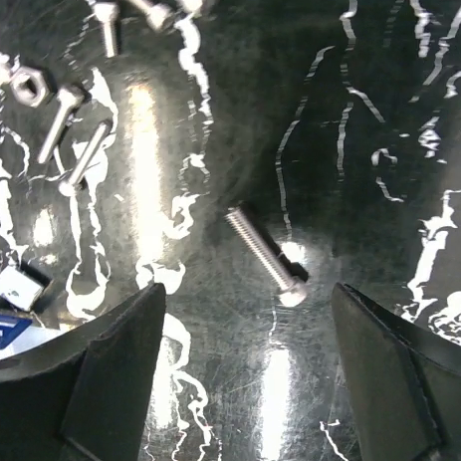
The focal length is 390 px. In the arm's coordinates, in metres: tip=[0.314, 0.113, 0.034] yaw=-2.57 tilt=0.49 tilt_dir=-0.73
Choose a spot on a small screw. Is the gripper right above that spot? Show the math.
Small screw: pixel (70, 96)
Where the gripper would land: (256, 261)
Error right in the image ~ -0.070 m
Error up in the image ~ 0.070 m
Image right, in the arm's axes = (cos(yaw), sin(yaw)) = (cos(-2.57), sin(-2.57)) = (-0.841, -0.541)
Image up, in the arm's axes = (-sin(yaw), cos(yaw)) = (0.541, -0.841)
Move = error right * image right + error up * image up = -0.070 * (-0.841, -0.541) + 0.070 * (0.541, -0.841) = (0.097, -0.021) m
New position = tip + move = (0.314, 0.113) + (0.097, -0.021) = (0.411, 0.092) m
Length of the move = sqrt(0.097**2 + (-0.021)**2) = 0.099 m
Lined up (within 0.02 m)? 0.099 >= 0.02, so no
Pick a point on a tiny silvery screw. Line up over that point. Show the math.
Tiny silvery screw: pixel (293, 288)
Where the gripper would land: (256, 261)
Error right in the image ~ 0.016 m
Error up in the image ~ -0.008 m
Image right, in the arm's axes = (cos(yaw), sin(yaw)) = (cos(-2.57), sin(-2.57)) = (-0.841, -0.541)
Image up, in the arm's axes = (-sin(yaw), cos(yaw)) = (0.541, -0.841)
Move = error right * image right + error up * image up = 0.016 * (-0.841, -0.541) + (-0.008) * (0.541, -0.841) = (-0.018, -0.002) m
New position = tip + move = (0.314, 0.113) + (-0.018, -0.002) = (0.296, 0.111) m
Length of the move = sqrt((-0.018)**2 + (-0.002)**2) = 0.018 m
Lined up before moving (within 0.02 m)? 0.018 < 0.02, so yes
